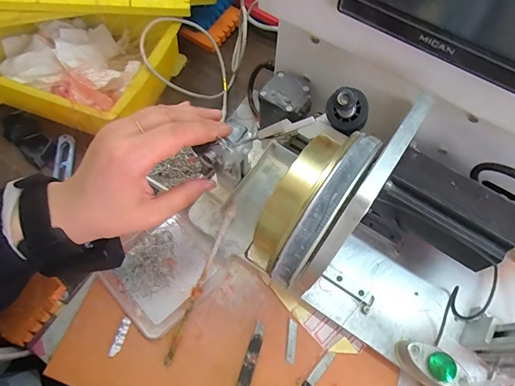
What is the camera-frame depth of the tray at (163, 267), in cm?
37.3
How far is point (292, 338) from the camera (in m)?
0.354
